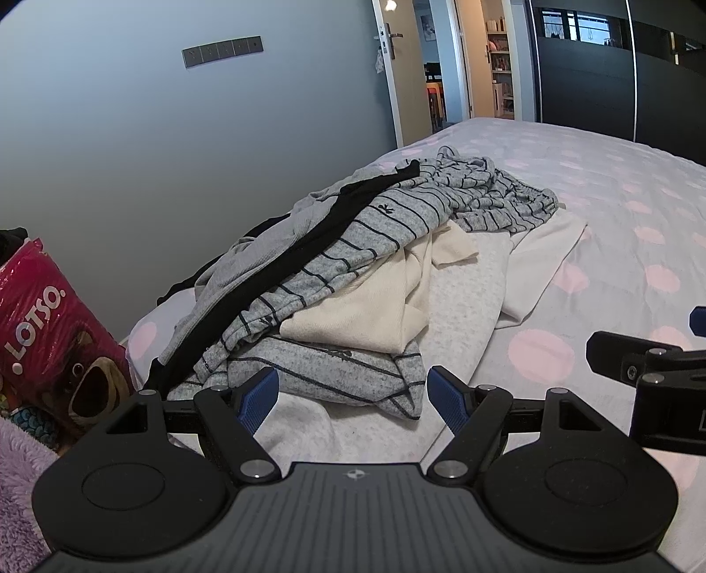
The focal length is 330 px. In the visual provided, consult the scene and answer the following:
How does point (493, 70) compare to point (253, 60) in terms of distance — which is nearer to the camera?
point (253, 60)

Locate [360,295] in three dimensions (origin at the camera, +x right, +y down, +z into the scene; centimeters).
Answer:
(0.2, -0.2, 27.0)

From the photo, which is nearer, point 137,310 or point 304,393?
point 304,393

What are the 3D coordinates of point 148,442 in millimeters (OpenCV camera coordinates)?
(-48, 34, 61)

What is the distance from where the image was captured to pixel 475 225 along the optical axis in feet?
1.23

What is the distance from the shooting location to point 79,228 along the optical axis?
0.85 meters

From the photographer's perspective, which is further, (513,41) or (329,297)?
(513,41)

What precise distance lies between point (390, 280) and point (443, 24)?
132.29 inches

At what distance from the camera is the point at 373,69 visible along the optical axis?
1602 millimetres

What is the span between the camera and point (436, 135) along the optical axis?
1.08 metres

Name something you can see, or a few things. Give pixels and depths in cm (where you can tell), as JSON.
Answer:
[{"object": "pink bag", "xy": [49, 326]}, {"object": "grey striped garment", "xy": [353, 229], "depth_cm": 31.9}]

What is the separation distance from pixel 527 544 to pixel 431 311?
0.903ft

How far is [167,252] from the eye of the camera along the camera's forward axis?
117.4cm

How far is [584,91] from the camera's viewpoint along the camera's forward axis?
1503 millimetres

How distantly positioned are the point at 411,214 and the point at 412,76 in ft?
6.84

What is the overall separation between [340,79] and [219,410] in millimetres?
1826

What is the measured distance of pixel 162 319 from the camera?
0.46 metres

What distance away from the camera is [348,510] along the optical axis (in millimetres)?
50
